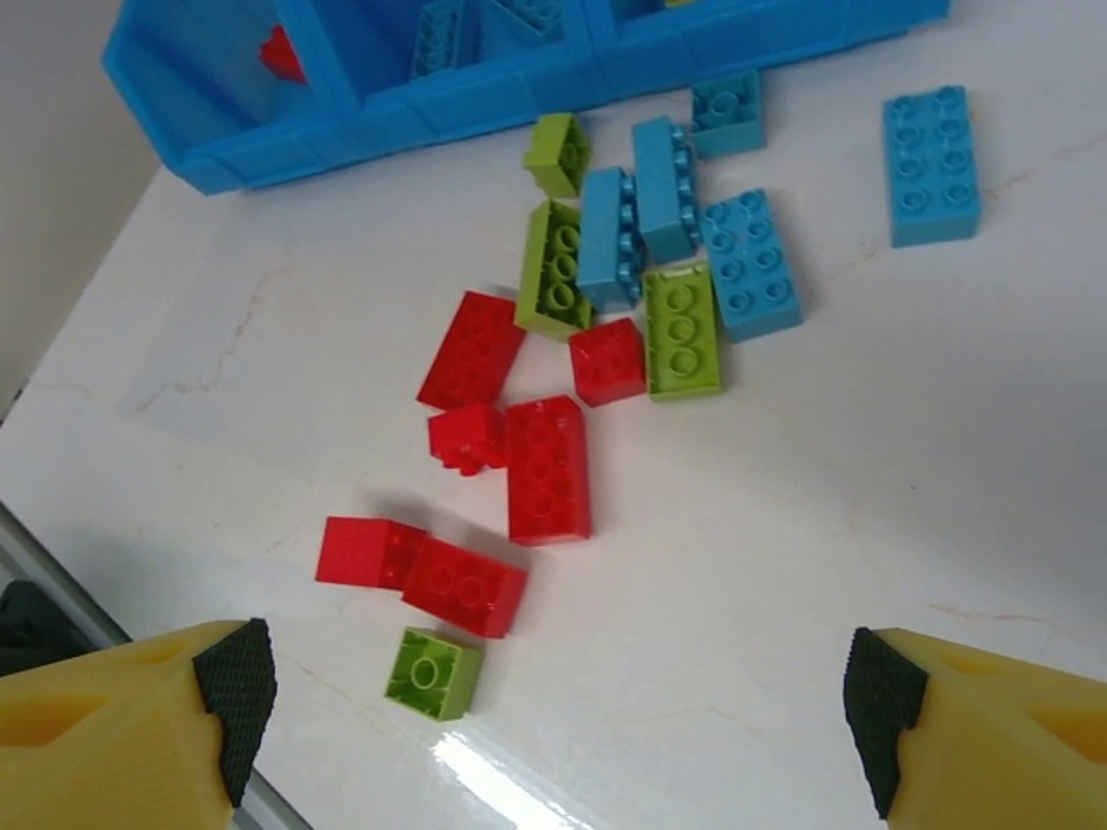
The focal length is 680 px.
The estimated length of the red lego at (547,453) is 0.064 metres.
Measured across, the small green lego at (436,670) comes to 0.036 metres.
In this image, the depth of the red lego at (547,453) is roughly 0.305 metres.
The red lego at (547,453) is roughly 0.036 metres across.
